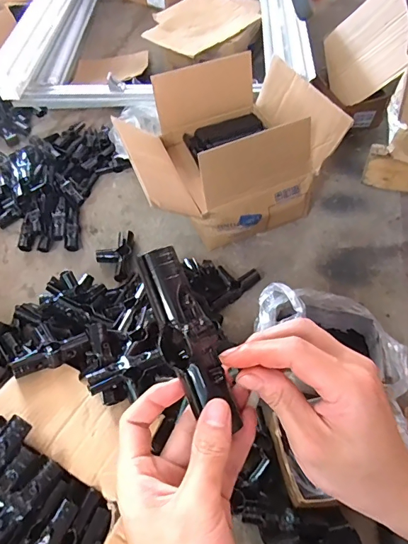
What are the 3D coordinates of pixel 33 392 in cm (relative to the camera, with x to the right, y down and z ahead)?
(-27.7, 19.6, 67.7)

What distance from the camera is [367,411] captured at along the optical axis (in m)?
0.24

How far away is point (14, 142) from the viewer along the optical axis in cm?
130.0

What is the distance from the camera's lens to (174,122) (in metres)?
1.10

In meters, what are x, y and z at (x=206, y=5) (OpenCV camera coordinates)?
(0.009, -0.993, 1.549)

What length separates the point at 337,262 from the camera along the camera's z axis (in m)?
0.98

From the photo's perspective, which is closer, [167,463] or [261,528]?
[167,463]

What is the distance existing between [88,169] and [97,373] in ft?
2.33

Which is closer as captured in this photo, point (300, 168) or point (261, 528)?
point (261, 528)

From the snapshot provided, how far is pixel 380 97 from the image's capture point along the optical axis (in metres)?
1.20

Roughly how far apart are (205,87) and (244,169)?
336mm

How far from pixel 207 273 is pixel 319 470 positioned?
0.67 meters

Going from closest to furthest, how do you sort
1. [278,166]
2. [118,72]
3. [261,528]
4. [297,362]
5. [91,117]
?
[297,362], [261,528], [278,166], [91,117], [118,72]

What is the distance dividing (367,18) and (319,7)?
42.10 inches

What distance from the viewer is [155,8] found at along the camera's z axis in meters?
1.88

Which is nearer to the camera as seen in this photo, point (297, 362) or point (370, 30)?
point (297, 362)

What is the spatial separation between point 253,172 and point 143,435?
0.72 m

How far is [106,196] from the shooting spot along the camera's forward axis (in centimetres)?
115.4

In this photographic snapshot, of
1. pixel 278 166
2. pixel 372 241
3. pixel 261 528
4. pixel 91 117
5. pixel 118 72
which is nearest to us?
pixel 261 528

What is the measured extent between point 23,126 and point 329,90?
978 millimetres

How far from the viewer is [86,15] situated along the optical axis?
167.5 centimetres

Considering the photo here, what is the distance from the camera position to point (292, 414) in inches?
10.22

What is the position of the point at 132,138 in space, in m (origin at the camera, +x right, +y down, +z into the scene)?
(-0.162, -0.304, 0.947)
